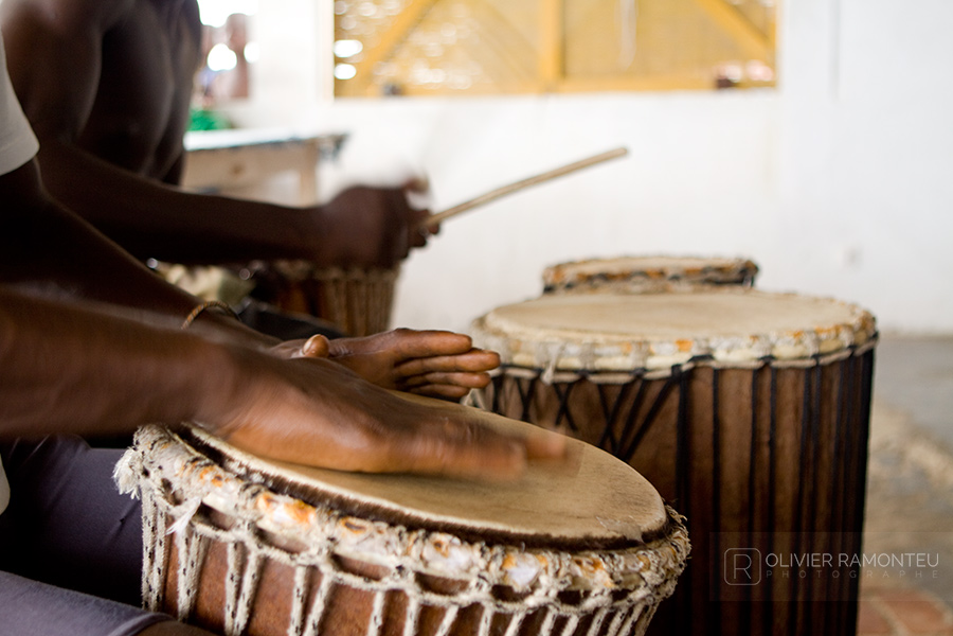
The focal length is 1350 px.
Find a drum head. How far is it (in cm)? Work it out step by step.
Pixel: (488, 506)
Opposite edges: (199, 445), (666, 512)
Apparent size = sqrt((666 - 199)^2 + (512 - 445)^2) = 472 px
Physical size ≈ 32.3 cm
Distance = focal length * physical size / apparent size = 1350 * 32.3 / 472 = 92.4 cm
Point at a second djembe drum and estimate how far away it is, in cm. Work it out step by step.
Pixel: (329, 293)
Opposite edges: (249, 275), (393, 306)
Apparent size = sqrt((393 - 249)^2 + (306 - 275)^2) = 147 px
Physical size ≈ 21.2 cm
Distance = focal length * physical size / apparent size = 1350 * 21.2 / 147 = 194.7 cm
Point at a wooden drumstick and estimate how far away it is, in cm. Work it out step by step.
Pixel: (522, 186)
Opposite edges: (420, 224), (626, 149)
Apparent size = sqrt((626 - 420)^2 + (224 - 149)^2) = 219 px
Physical size ≈ 26.3 cm
Distance = focal length * physical size / apparent size = 1350 * 26.3 / 219 = 162.1 cm
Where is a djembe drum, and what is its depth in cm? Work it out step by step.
Pixel: (647, 274)
Opposite edges: (543, 278), (757, 269)
Apparent size = sqrt((757 - 543)^2 + (278 - 269)^2) = 214 px
Physical size ≈ 26.1 cm
Distance = focal length * physical size / apparent size = 1350 * 26.1 / 214 = 164.6 cm
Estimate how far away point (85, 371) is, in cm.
85.6
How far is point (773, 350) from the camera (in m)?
1.234
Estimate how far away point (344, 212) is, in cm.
146.9
